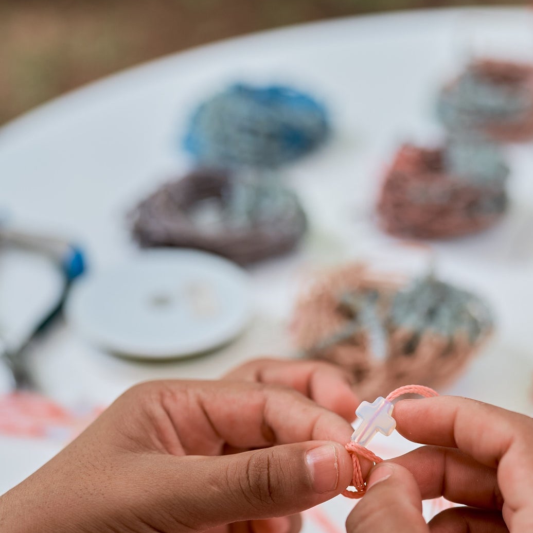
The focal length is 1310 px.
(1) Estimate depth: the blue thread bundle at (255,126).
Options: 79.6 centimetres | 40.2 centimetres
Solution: 79.6 centimetres
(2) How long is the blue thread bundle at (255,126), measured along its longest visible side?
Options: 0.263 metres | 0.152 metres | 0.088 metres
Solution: 0.088 metres
